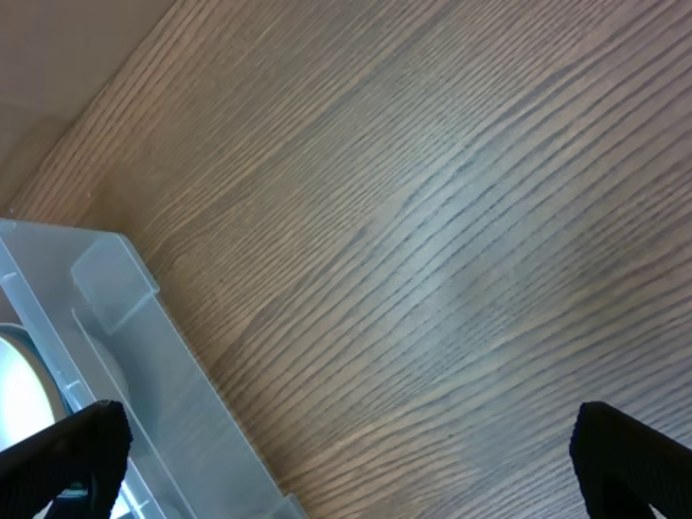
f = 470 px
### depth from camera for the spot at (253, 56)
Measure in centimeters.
36.5 centimeters

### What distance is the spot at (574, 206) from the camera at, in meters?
0.296 meters

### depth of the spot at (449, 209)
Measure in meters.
0.322 meters

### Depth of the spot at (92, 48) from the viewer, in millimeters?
381 millimeters

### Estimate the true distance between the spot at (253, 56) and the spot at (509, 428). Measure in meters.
0.334 meters

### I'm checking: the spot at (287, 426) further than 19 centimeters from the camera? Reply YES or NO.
YES

